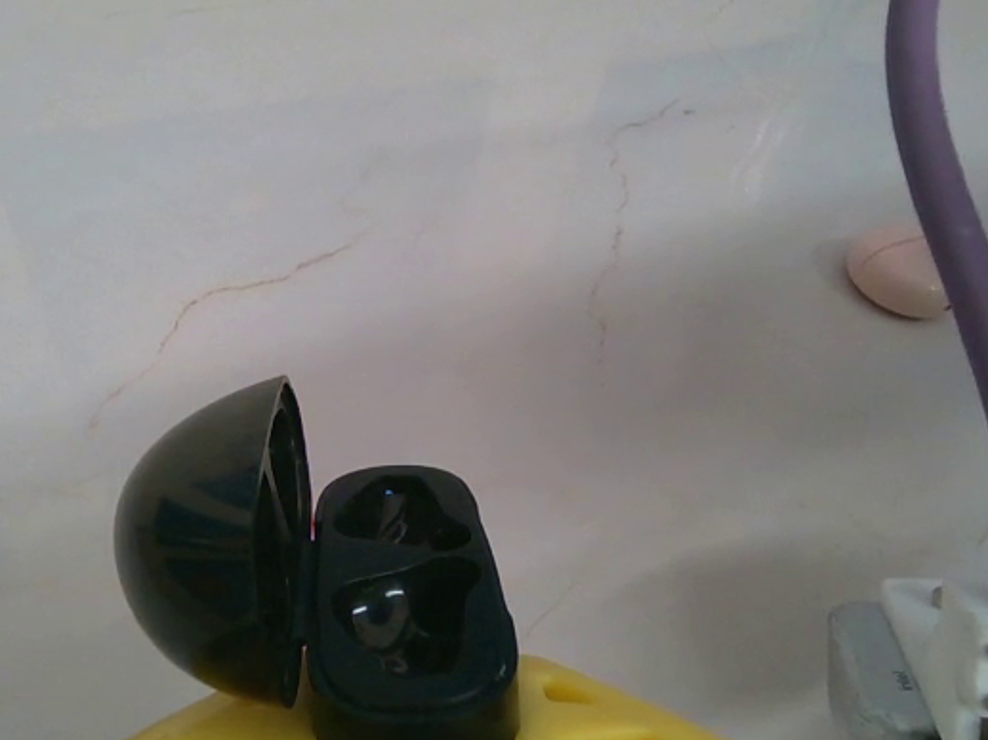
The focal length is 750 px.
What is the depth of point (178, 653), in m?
0.070
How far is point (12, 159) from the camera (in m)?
0.313
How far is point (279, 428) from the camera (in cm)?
8.7
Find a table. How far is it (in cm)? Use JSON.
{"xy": [370, 197], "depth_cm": 32.8}
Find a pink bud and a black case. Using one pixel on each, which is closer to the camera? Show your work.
Pink bud: pixel (901, 273), depth ≈ 31.6 cm
Black case: pixel (407, 618), depth ≈ 8.1 cm
Depths: 8.1 < 31.6
Answer: black case
